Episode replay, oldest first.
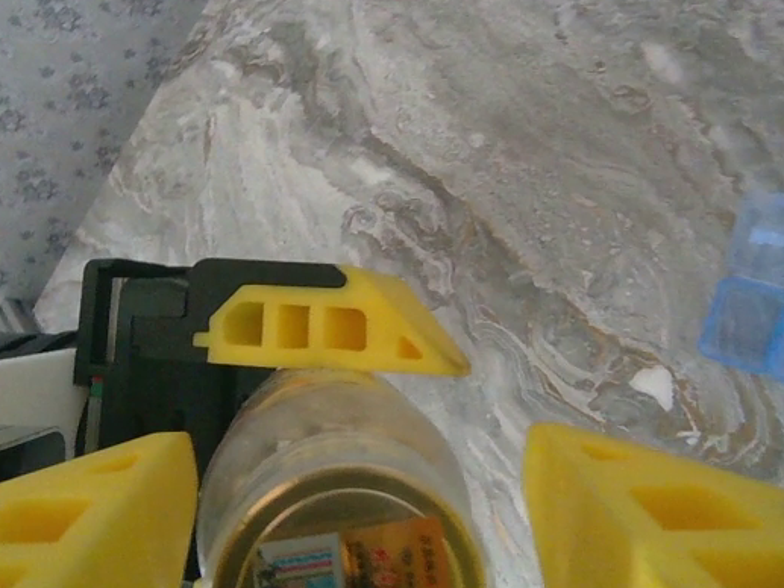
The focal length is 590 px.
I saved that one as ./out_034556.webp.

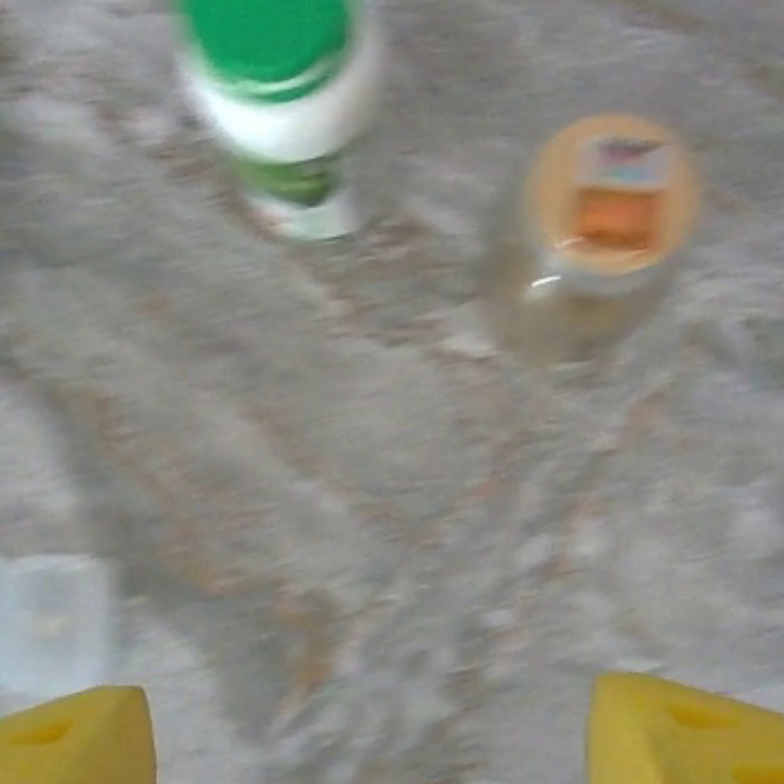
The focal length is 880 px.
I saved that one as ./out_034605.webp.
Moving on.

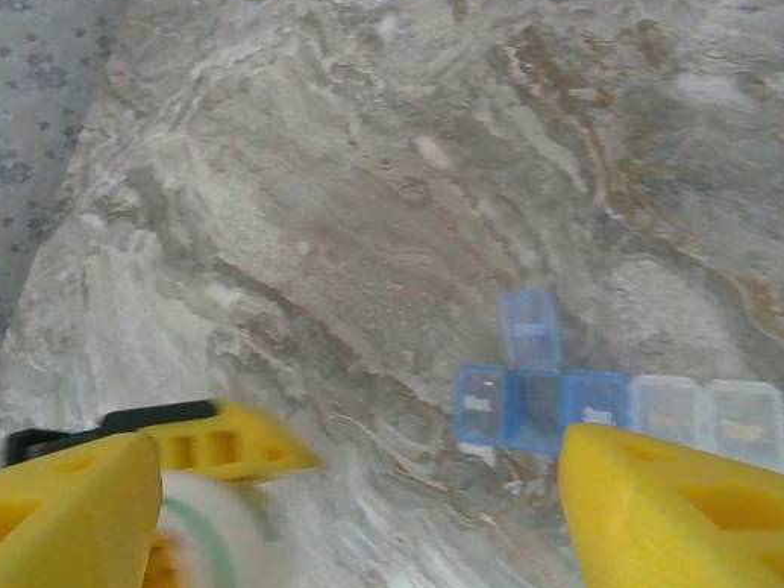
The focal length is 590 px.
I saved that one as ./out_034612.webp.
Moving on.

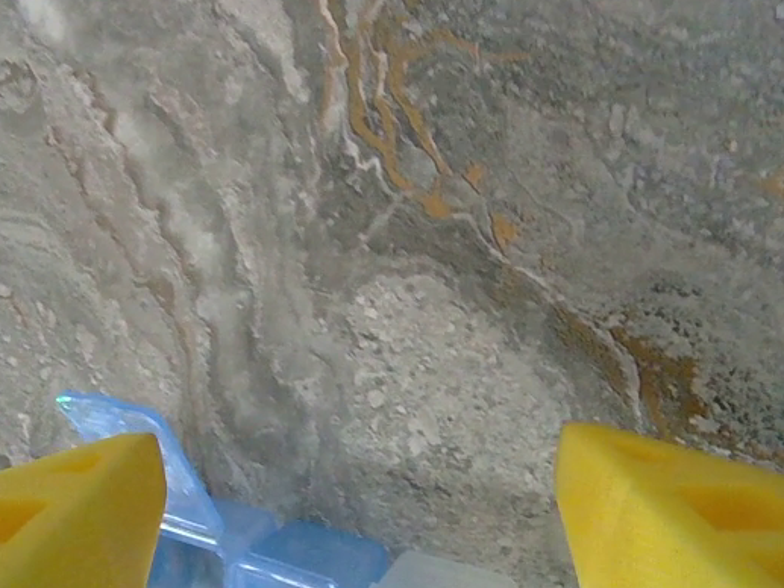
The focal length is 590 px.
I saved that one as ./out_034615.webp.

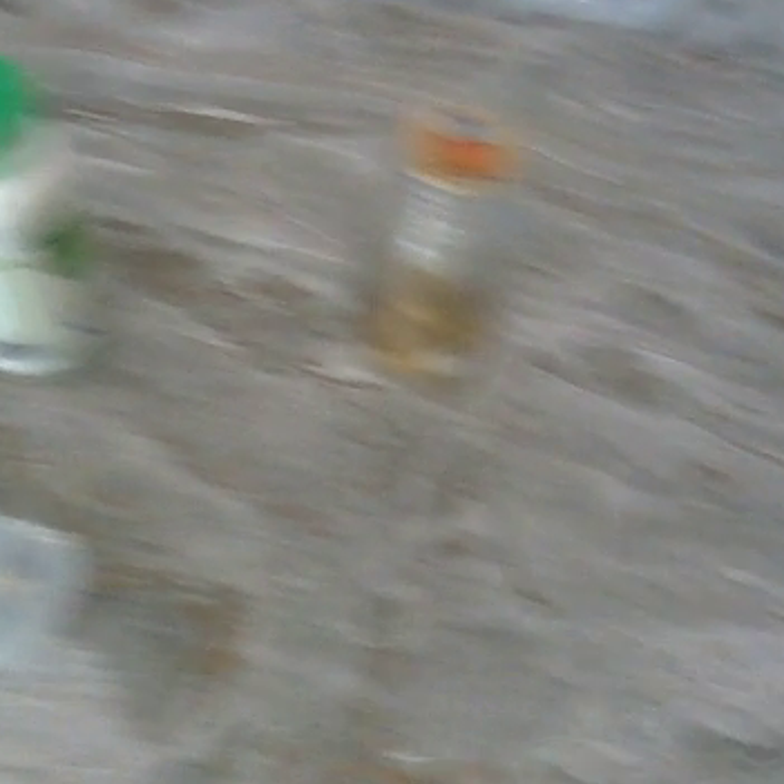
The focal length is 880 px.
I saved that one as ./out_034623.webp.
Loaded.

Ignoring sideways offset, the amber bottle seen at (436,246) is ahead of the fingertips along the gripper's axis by 196 mm.
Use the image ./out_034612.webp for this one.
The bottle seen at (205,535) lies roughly 67 mm from the fingertips.
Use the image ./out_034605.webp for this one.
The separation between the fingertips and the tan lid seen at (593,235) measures 129 mm.
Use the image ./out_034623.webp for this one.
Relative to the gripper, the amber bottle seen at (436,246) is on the right.
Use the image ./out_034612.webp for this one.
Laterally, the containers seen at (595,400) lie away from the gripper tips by 112 mm to the right.
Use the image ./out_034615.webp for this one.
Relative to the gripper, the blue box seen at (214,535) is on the left.
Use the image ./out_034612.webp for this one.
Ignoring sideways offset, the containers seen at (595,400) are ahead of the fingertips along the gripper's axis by 143 mm.
